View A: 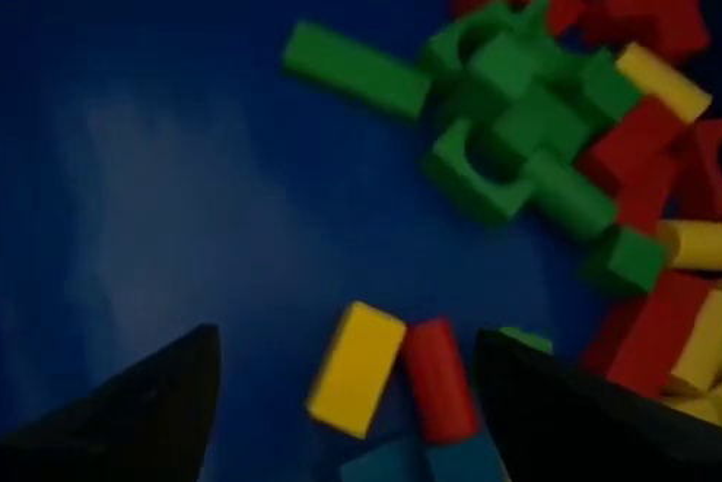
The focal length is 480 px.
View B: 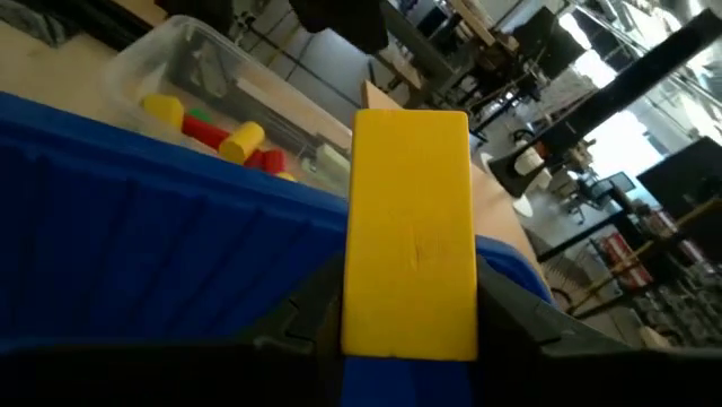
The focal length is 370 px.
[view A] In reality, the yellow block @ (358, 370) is 32 millimetres wide.
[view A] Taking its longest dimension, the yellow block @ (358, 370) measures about 61 millimetres.
